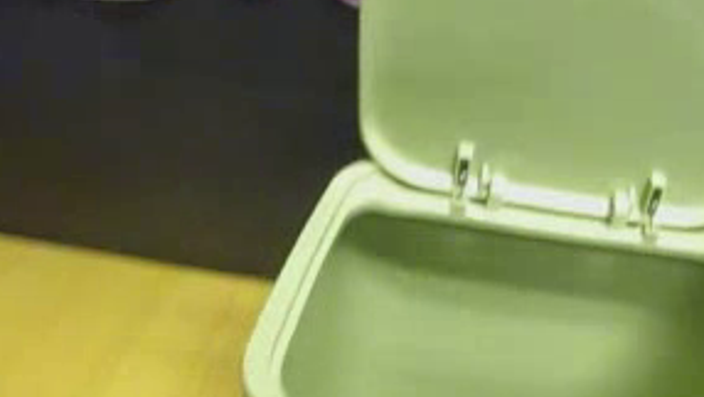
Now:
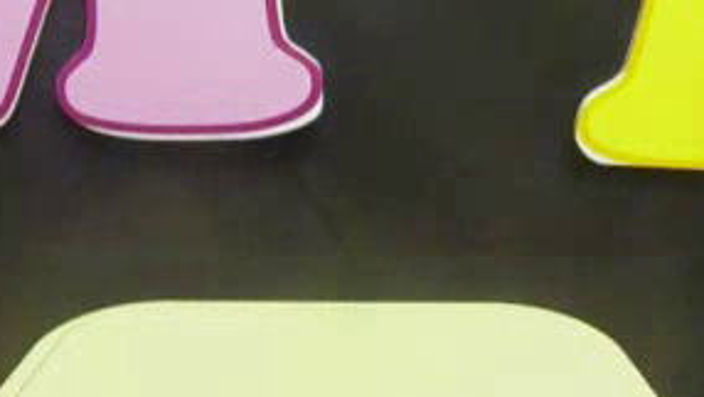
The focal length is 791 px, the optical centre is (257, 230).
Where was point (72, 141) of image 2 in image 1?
[328, 11]
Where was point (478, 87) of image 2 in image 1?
hidden
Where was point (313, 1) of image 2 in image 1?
out of view
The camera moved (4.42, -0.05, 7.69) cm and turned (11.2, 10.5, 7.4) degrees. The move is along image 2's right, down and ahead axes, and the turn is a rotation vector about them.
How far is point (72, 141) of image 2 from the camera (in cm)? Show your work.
In image 1: (328, 11)
Lens distortion: too large to triangulate
Depth by eye ≈ 44.0 cm
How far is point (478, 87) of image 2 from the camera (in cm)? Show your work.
In image 1: hidden, so can't triangulate
Depth by eye ≈ 41.7 cm
